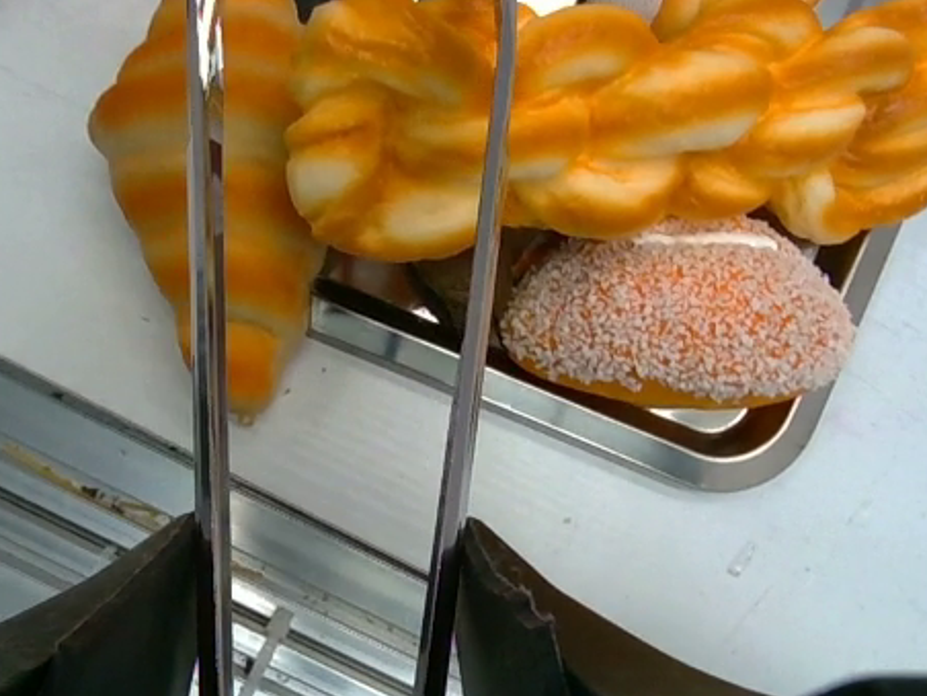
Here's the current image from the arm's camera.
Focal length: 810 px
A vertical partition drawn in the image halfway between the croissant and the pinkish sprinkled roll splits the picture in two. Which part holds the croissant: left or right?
left
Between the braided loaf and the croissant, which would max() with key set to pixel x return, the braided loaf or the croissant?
the braided loaf
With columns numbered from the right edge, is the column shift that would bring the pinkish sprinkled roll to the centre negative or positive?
positive
